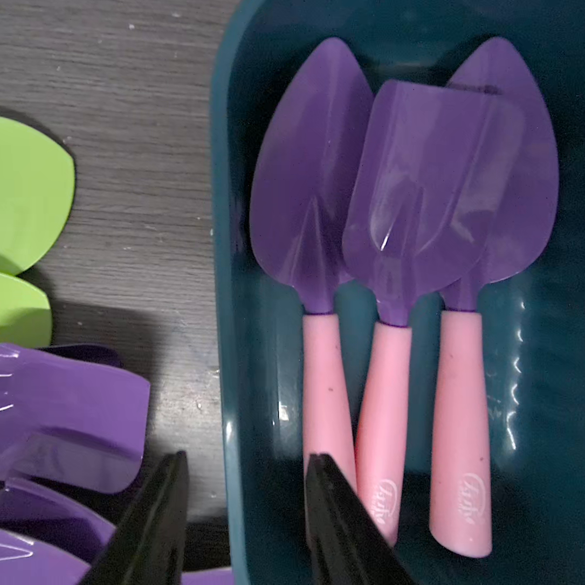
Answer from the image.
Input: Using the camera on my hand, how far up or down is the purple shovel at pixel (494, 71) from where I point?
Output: 88 mm up
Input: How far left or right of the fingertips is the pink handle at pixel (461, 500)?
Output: 87 mm to the right
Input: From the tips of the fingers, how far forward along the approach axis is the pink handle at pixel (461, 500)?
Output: 34 mm
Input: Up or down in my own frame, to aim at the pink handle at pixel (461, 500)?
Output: down
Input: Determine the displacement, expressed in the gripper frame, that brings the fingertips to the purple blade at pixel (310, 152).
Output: 21 mm to the right; 61 mm up; 86 mm forward
